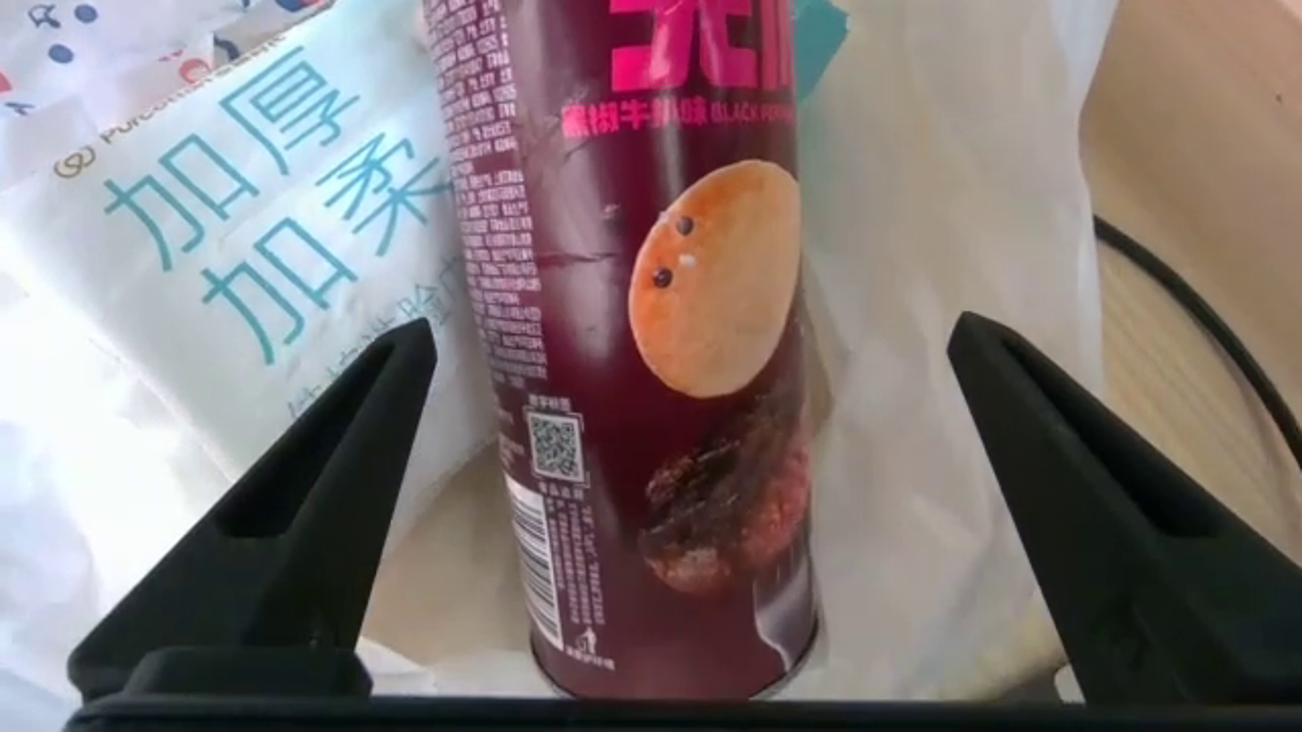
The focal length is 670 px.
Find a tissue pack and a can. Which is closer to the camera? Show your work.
Tissue pack: at (224, 224), depth ≈ 13.5 cm
Can: at (652, 348), depth ≈ 10.5 cm
Depths: 10.5 < 13.5
Answer: can
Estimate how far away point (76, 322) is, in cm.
13.0
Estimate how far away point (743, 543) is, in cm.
11.9
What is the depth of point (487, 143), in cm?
10.7
